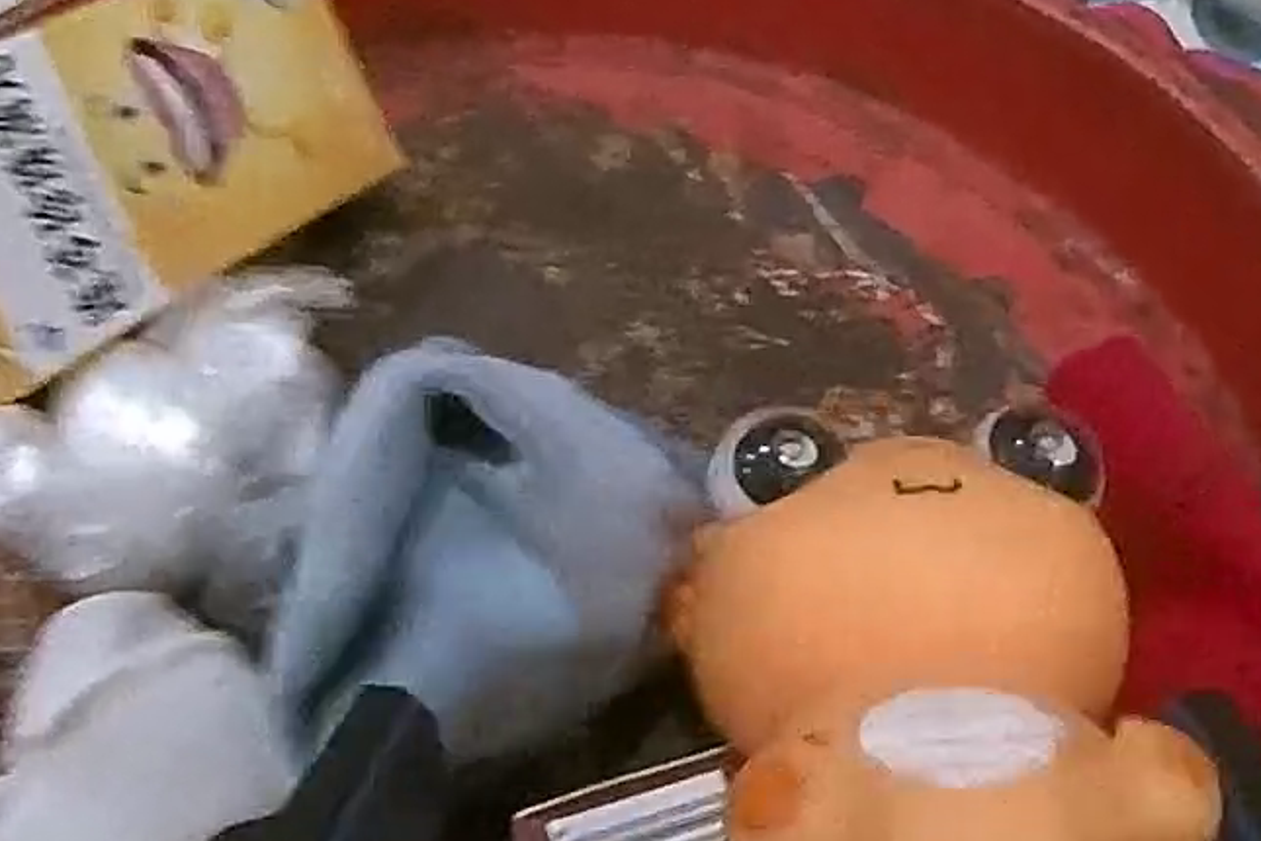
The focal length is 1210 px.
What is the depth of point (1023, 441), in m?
0.136
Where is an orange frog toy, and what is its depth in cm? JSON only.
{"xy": [900, 617], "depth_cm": 11.8}
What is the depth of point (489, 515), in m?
0.124
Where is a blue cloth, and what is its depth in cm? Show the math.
Location: (499, 529)
Edges: (301, 527), (657, 647)
Size in the image = sqrt((657 - 301)^2 + (647 - 527)^2) = 376 px
True size ≈ 4.2 cm
Distance = focal length * true size / size in the image = 1210 * 4.2 / 376 = 13.5 cm
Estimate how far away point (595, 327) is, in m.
0.213
